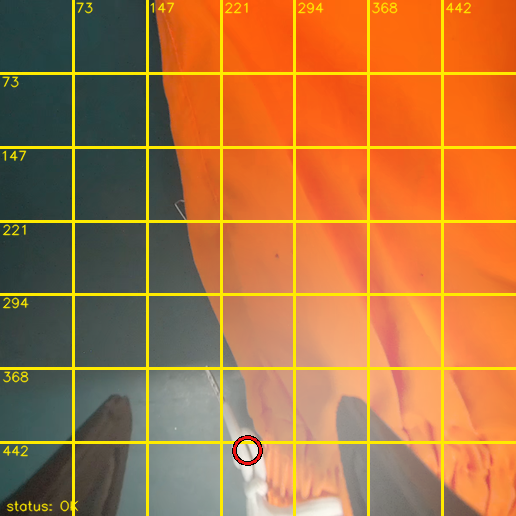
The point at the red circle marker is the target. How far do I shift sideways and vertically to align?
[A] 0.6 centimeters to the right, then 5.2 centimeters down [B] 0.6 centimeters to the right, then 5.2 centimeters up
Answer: A
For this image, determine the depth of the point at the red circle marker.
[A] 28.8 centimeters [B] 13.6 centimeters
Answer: B
